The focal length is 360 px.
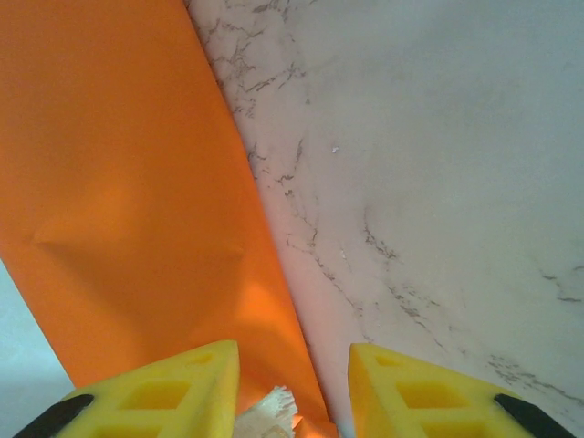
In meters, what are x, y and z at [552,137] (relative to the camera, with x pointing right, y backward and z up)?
(0.051, -0.070, 0.017)

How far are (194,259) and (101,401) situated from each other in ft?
0.230

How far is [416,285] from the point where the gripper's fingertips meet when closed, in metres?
0.044

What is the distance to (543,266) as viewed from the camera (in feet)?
0.252

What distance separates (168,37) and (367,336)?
0.153m

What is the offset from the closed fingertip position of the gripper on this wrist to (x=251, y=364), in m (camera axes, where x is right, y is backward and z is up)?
(-0.016, -0.042, -0.018)

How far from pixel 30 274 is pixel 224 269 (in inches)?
2.39

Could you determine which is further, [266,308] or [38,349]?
[38,349]

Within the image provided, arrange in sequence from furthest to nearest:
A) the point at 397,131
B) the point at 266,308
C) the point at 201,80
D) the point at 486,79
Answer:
the point at 201,80, the point at 266,308, the point at 397,131, the point at 486,79

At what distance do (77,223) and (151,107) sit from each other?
0.179 feet

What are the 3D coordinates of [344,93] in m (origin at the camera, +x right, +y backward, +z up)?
(0.017, -0.116, 0.042)

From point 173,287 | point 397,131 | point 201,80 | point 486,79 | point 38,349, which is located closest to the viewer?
point 486,79

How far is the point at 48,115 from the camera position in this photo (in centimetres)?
11.7

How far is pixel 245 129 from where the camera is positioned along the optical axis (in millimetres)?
180

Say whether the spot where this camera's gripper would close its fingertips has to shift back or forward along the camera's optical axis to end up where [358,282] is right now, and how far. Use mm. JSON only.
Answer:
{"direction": "forward", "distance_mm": 39}

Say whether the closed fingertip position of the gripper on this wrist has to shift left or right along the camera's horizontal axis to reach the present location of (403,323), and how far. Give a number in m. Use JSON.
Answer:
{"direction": "right", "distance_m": 0.036}

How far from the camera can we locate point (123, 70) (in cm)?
13.6

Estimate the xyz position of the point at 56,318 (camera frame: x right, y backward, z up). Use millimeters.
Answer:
(-71, -108, -29)

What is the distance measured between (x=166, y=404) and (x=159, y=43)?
0.144m

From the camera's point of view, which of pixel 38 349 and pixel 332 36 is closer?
pixel 332 36

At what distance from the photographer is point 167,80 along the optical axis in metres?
0.151

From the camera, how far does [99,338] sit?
110 mm

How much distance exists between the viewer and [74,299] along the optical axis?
10.9 centimetres

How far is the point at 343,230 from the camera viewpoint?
0.433 feet

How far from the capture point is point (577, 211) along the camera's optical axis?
6.9 cm

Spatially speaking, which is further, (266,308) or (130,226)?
(266,308)
